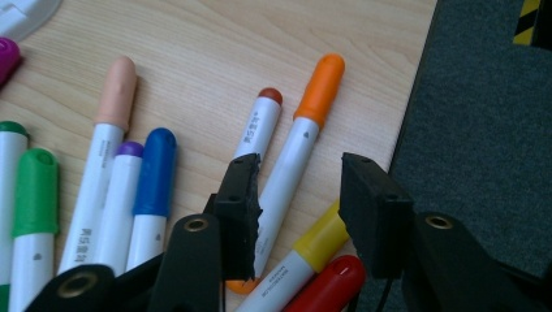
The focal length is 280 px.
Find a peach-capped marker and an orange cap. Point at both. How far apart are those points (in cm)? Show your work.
Peach-capped marker: pixel (117, 95), depth ≈ 16.0 cm
Orange cap: pixel (320, 91), depth ≈ 15.7 cm
Difference across the image ≈ 11.5 cm
Depth difference = 16.0 − 15.7 = 0.3 cm
Straight-line distance = √(difference across the image² + depth difference²) = √(11.5² + 0.3²) = 11.5 cm
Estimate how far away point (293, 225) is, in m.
0.144
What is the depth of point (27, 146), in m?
0.167
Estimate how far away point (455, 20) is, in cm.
100.3
